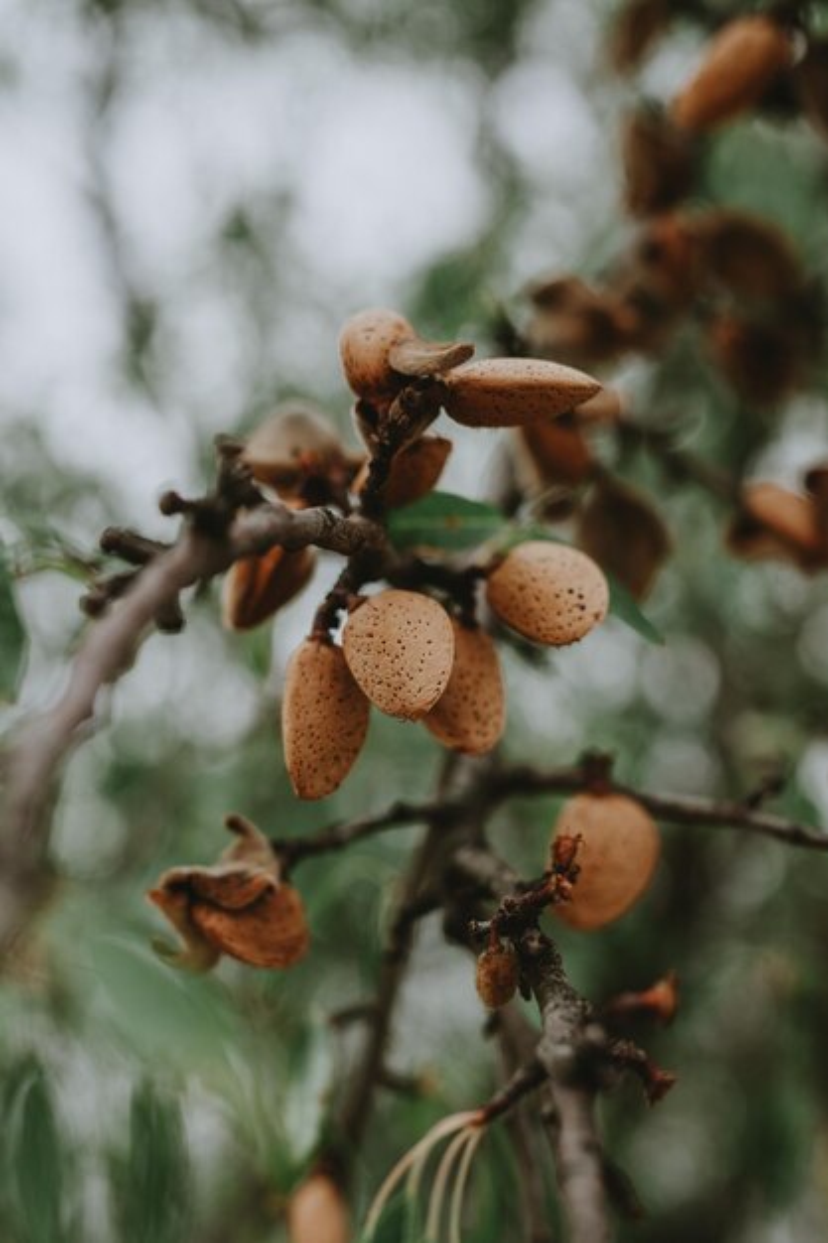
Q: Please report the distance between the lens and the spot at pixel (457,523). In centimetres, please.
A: 42.5
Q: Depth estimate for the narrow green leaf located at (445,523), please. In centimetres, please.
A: 42.3
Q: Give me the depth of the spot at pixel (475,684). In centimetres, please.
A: 39.6
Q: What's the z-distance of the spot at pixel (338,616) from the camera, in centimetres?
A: 38.5
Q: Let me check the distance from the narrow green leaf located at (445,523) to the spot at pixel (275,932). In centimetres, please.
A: 9.8
